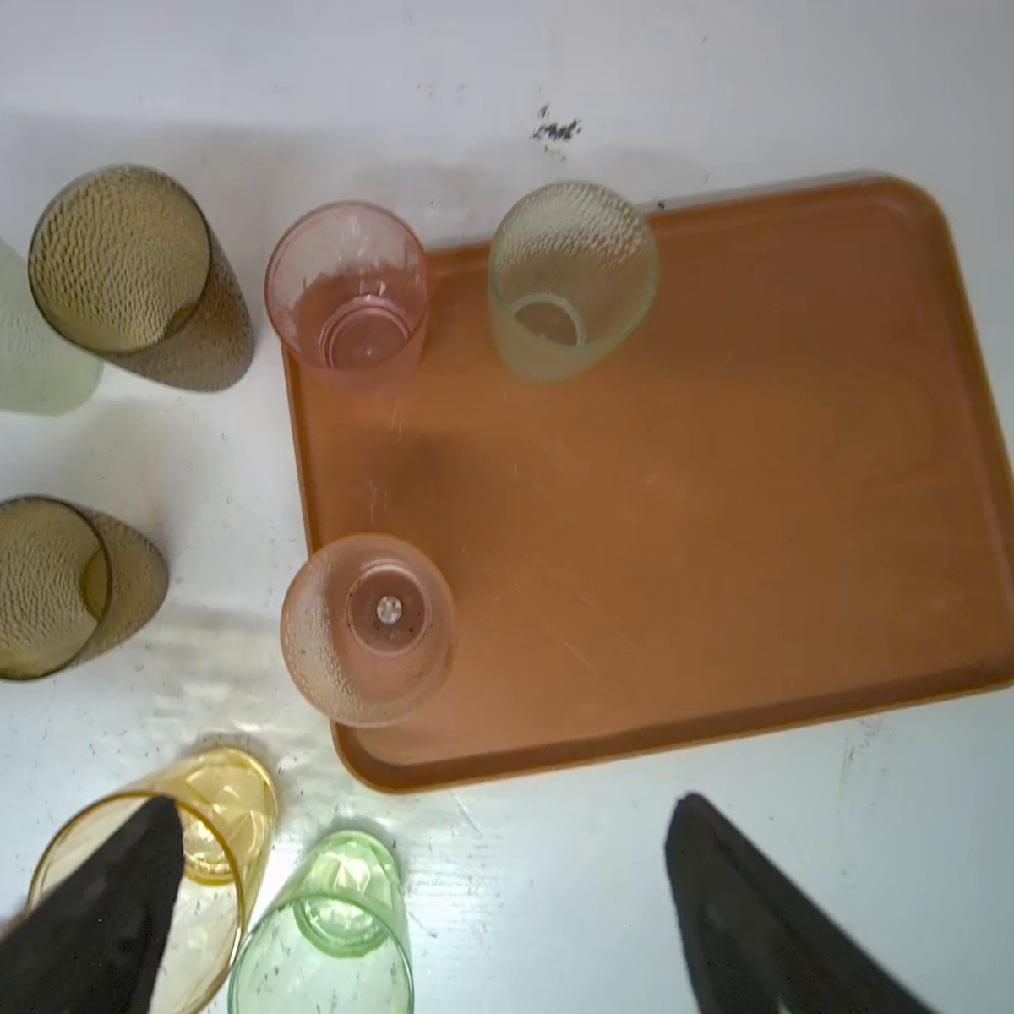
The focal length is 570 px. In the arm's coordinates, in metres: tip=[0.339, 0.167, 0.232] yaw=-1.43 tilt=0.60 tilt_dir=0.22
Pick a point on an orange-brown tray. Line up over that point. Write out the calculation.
Orange-brown tray: pixel (725, 540)
Going straight down, the gripper lands at: (440, 678)
Gap right in the picture ≈ 0.155 m
Gap up in the picture ≈ 0.057 m
Picture right, in the arm's axes = (cos(yaw), sin(yaw)) = (cos(-1.43), sin(-1.43)) = (0.140, -0.990)
Picture up, in the arm's axes = (-sin(yaw), cos(yaw)) = (0.990, 0.140)
Move = gap right * picture right + gap up * picture up = 0.155 * (0.140, -0.990) + 0.057 * (0.990, 0.140) = (0.078, -0.145) m
Goal = tip + move = (0.339, 0.167) + (0.078, -0.145) = (0.417, 0.022) m
Distance to move = sqrt(0.078^2 + (-0.145)^2) = 0.165 m
Lined up before the move (within 0.02 m)? 0.165 >= 0.02, so no
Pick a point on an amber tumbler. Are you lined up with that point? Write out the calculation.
Amber tumbler: pixel (54, 582)
Going straight down, the gripper lands at: (440, 678)
Gap right in the picture ≈ -0.205 m
Gap up in the picture ≈ 0.038 m
Picture right, in the arm's axes = (cos(yaw), sin(yaw)) = (cos(-1.43), sin(-1.43)) = (0.140, -0.990)
Picture up, in the arm's axes = (-sin(yaw), cos(yaw)) = (0.990, 0.140)
Move = gap right * picture right + gap up * picture up = -0.205 * (0.140, -0.990) + 0.038 * (0.990, 0.140) = (0.009, 0.208) m
Goal = tip + move = (0.339, 0.167) + (0.009, 0.208) = (0.348, 0.375) m
Distance to move = sqrt(0.009^2 + 0.208^2) = 0.208 m
Lined up (within 0.02 m)? 0.208 >= 0.02, so no
